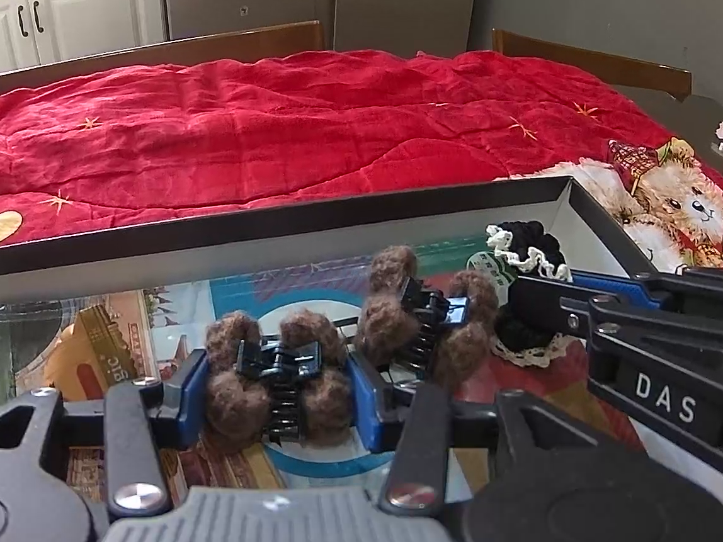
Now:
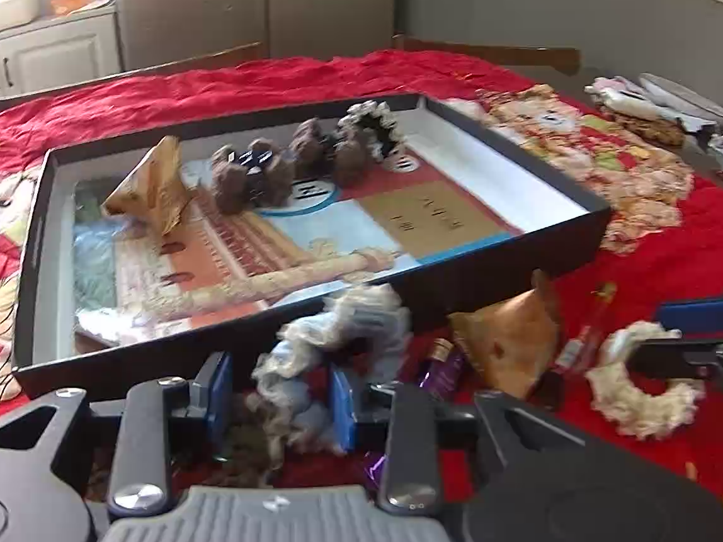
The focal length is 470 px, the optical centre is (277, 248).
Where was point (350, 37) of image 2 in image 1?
[425, 8]
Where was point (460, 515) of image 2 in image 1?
on the gripper
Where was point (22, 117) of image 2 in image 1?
out of view
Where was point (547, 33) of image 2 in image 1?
[652, 41]
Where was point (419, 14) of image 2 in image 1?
out of view
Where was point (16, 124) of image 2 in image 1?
out of view
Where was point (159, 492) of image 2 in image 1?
on the gripper
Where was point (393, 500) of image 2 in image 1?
on the gripper
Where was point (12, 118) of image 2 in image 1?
out of view
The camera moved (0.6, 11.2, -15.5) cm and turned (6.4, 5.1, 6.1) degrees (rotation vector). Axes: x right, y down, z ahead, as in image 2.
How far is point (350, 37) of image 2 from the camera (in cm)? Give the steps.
Same point in image 1: (425, 8)
Lens distortion: too large to triangulate
Depth by eye ≈ 147.1 cm
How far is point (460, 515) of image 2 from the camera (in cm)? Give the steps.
Same point in image 1: it moves with the camera, so can't triangulate
Depth by eye ≈ 5.4 cm
